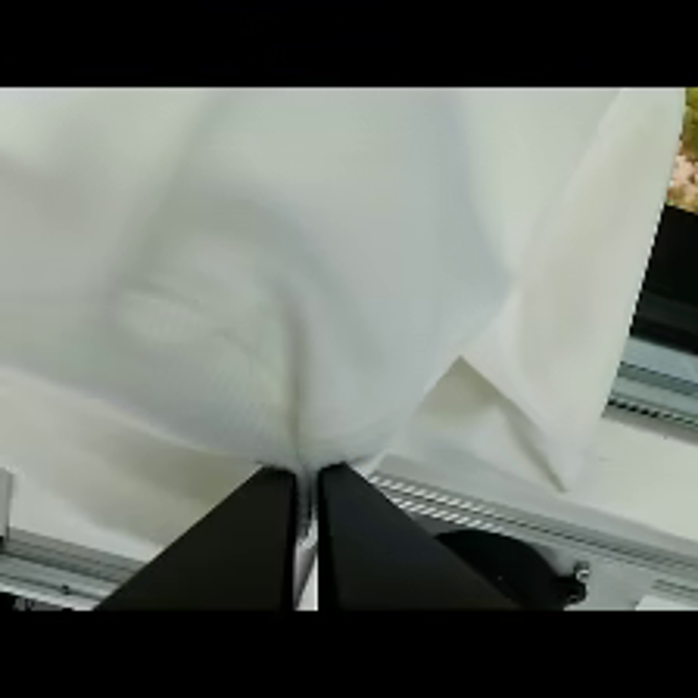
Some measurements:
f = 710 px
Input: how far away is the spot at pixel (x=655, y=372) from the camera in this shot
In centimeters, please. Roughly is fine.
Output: Roughly 35 centimeters
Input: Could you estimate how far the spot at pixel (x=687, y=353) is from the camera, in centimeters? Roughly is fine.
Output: Roughly 34 centimeters
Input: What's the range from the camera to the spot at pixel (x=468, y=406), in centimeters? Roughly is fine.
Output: Roughly 37 centimeters
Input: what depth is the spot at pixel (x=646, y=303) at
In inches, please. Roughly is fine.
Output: Roughly 13 inches
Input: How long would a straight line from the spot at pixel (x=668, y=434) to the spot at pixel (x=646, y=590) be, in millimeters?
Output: Roughly 112 millimeters
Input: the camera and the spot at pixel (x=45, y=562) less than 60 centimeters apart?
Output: Yes
